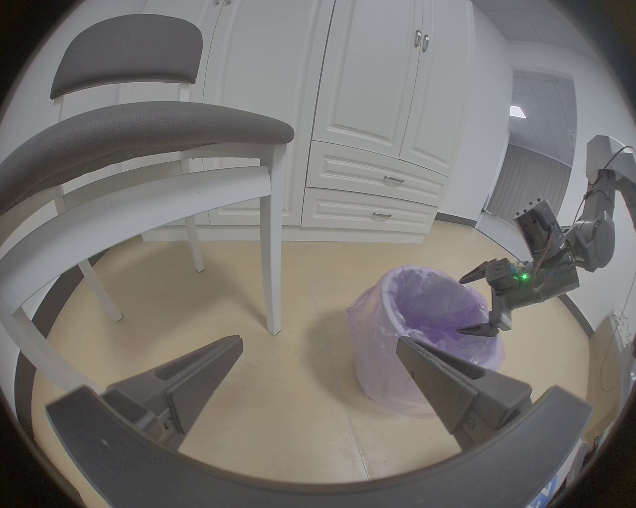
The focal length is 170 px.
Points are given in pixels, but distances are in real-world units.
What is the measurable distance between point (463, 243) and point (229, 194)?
171.2 centimetres

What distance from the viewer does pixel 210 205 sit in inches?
5.90

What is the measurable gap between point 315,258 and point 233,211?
1.298 feet

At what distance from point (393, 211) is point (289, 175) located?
537 millimetres

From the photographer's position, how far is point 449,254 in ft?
3.200

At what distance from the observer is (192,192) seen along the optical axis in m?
0.129

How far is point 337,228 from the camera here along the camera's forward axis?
0.817 m

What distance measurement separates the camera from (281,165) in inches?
8.27

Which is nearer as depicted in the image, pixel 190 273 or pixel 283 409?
pixel 283 409

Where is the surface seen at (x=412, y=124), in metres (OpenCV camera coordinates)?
(0.418, -0.571, 0.582)

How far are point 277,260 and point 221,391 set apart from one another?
0.308m

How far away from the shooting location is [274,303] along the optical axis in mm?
341

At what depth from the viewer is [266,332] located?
0.411m

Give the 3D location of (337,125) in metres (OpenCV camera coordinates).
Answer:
(0.074, -0.482, 0.545)

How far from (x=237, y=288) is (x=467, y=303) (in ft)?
2.000

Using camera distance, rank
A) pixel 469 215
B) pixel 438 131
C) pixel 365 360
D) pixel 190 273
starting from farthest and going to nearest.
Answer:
pixel 469 215
pixel 438 131
pixel 190 273
pixel 365 360

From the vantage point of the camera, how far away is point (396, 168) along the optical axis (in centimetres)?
68.2

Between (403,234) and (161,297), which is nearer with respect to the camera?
(161,297)

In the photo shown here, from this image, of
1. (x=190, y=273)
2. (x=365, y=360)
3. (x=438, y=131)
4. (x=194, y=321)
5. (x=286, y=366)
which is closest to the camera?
(x=365, y=360)

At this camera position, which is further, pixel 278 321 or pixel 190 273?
pixel 190 273

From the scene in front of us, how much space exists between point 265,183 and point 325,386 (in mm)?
407

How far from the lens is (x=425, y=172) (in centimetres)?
71.9

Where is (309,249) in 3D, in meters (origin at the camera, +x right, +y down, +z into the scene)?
(-0.039, -0.021, 0.775)
